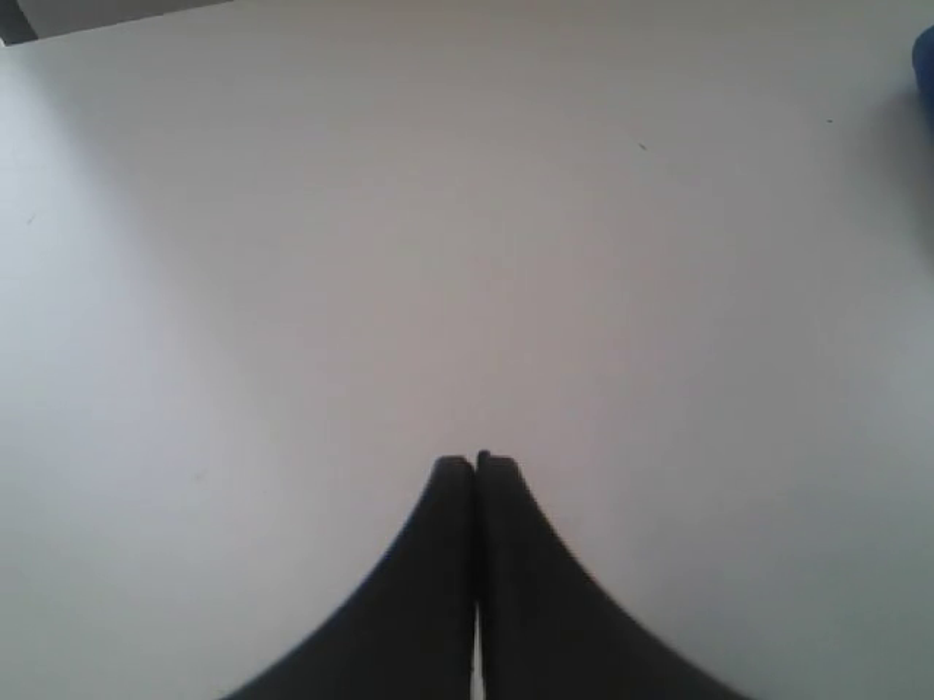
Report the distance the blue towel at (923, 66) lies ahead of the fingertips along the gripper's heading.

approximately 297 mm

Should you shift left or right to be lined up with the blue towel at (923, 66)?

right

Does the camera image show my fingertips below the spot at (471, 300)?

yes

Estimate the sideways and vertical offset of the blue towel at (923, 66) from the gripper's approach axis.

right by 236 mm and up by 62 mm

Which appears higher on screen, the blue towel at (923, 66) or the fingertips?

the blue towel at (923, 66)

